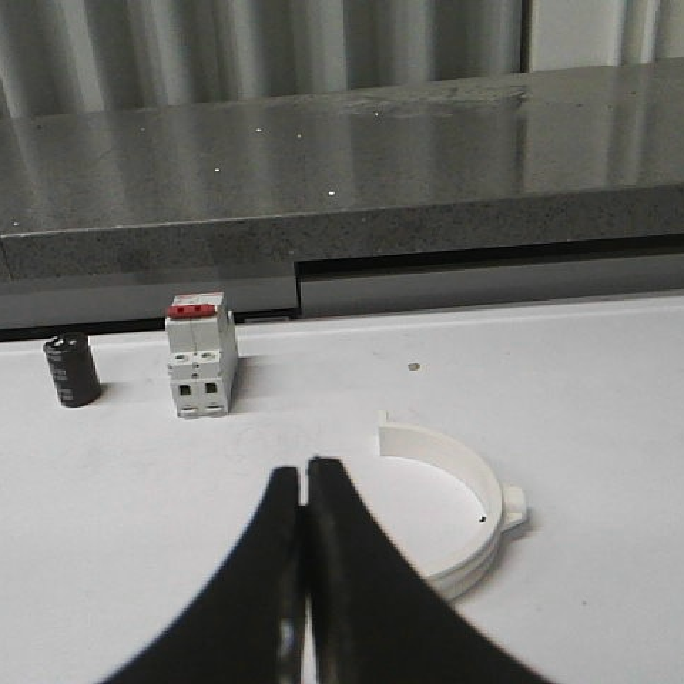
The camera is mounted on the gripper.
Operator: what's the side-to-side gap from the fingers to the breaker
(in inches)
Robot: 2.9 in left.
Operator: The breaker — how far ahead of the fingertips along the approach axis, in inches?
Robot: 13.2 in.
